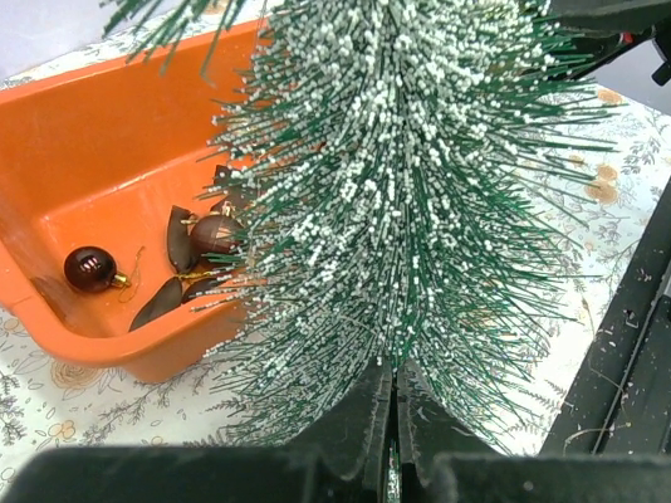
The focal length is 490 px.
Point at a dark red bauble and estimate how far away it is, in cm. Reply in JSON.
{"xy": [91, 269], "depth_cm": 39.0}
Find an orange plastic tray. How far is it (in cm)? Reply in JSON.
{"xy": [102, 143], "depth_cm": 44.7}
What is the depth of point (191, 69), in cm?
46.7
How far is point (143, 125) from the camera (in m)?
0.464
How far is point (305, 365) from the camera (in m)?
0.152
